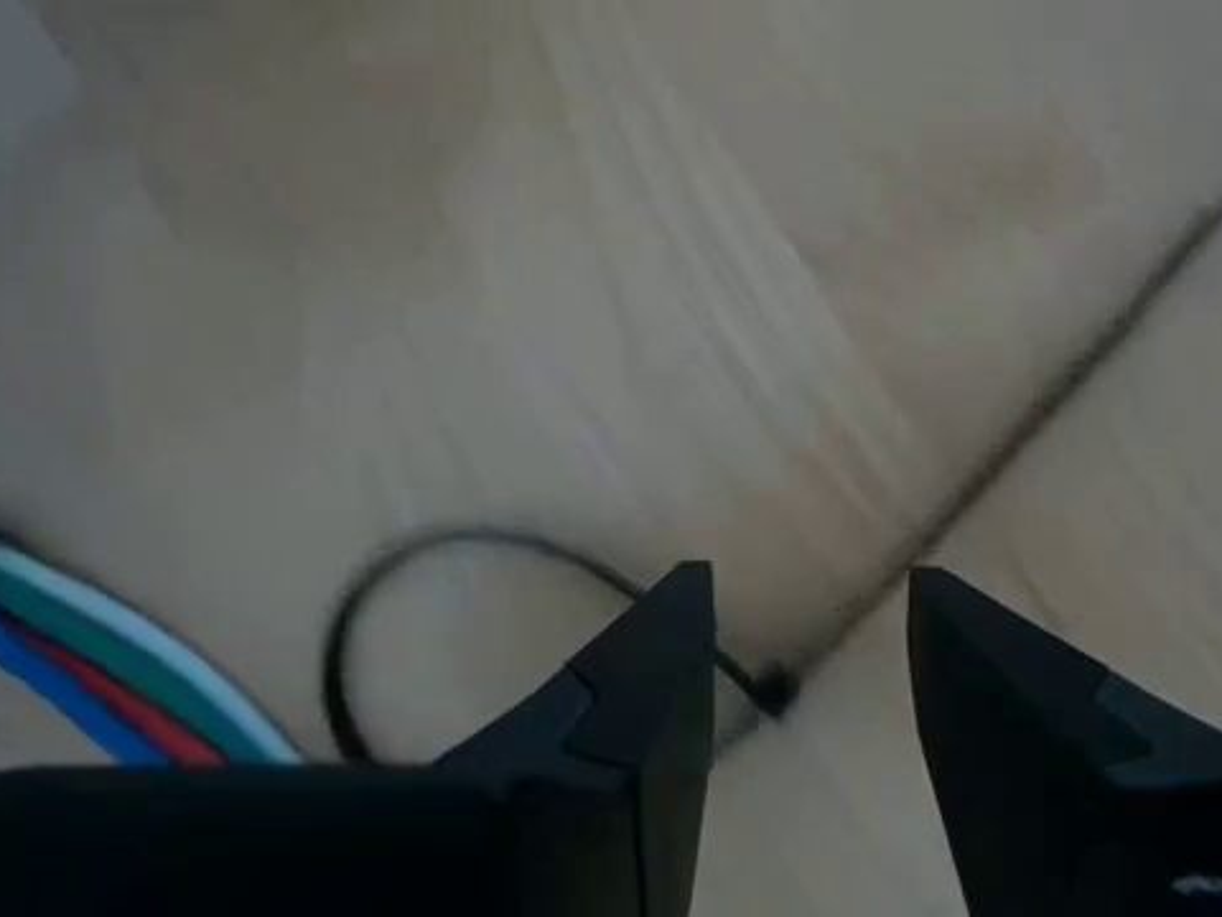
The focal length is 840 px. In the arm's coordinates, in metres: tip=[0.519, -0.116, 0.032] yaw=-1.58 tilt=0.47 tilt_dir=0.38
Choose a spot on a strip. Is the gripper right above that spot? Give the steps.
Strip: at (780, 686)
Where the gripper would land: (812, 587)
Offset right in the image ≈ -0.006 m
Offset up in the image ≈ -0.016 m
Image right, in the arm's axes = (cos(yaw), sin(yaw)) = (cos(-1.58), sin(-1.58)) = (-0.009, -1.000)
Image up, in the arm's axes = (-sin(yaw), cos(yaw)) = (1.000, -0.009)
Move = offset right * image right + offset up * image up = -0.006 * (-0.009, -1.000) + (-0.016) * (1.000, -0.009) = (-0.016, 0.006) m
New position = tip + move = (0.519, -0.116) + (-0.016, 0.006) = (0.503, -0.110) m
Length of the move = sqrt((-0.016)^2 + 0.006^2) = 0.017 m
Lined up (within 0.02 m)? 0.017 < 0.02, so yes
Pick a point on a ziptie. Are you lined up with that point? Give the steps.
Ziptie: at (1083, 370)
Where the gripper would land: (812, 587)
Offset right in the image ≈ 0.042 m
Offset up in the image ≈ 0.033 m
Image right, in the arm's axes = (cos(yaw), sin(yaw)) = (cos(-1.58), sin(-1.58)) = (-0.009, -1.000)
Image up, in the arm's axes = (-sin(yaw), cos(yaw)) = (1.000, -0.009)
Move = offset right * image right + offset up * image up = 0.042 * (-0.009, -1.000) + 0.033 * (1.000, -0.009) = (0.033, -0.042) m
New position = tip + move = (0.519, -0.116) + (0.033, -0.042) = (0.552, -0.158) m
Length of the move = sqrt(0.033^2 + (-0.042)^2) = 0.053 m
Lined up (within 0.02 m)? 0.053 >= 0.02, so no
